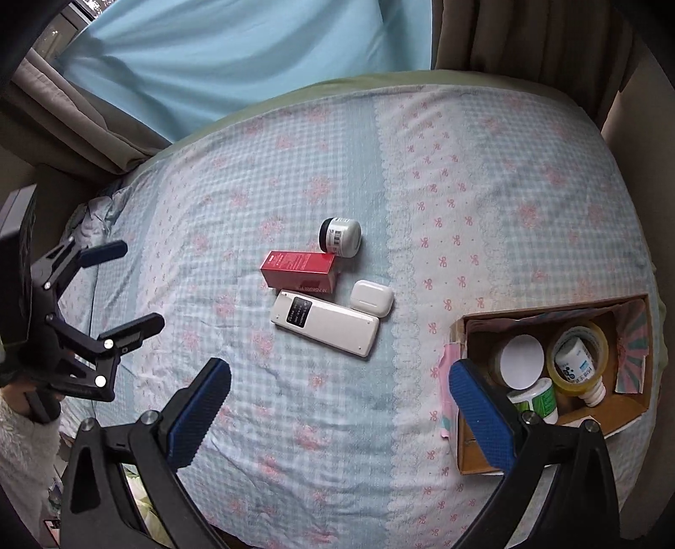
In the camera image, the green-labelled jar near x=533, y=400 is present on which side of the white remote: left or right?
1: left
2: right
2
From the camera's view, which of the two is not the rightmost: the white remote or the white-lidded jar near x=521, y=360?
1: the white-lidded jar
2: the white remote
2
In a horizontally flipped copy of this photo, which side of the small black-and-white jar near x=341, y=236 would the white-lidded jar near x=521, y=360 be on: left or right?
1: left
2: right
1
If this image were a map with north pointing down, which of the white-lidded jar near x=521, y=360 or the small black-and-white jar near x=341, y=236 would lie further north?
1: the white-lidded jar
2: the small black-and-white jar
1
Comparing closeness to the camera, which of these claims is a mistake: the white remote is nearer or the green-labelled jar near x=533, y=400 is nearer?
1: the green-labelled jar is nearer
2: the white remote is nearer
2
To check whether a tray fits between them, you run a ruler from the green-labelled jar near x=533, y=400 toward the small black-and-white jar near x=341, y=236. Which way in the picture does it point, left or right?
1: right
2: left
2
